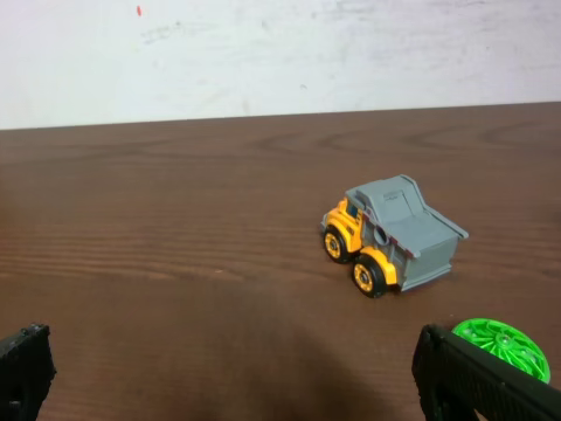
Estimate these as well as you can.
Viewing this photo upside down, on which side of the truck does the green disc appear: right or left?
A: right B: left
B: left
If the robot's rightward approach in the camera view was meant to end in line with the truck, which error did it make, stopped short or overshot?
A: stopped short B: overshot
A: stopped short
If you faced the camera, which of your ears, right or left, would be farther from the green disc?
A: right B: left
A: right
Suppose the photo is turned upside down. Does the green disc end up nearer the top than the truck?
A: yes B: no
A: yes
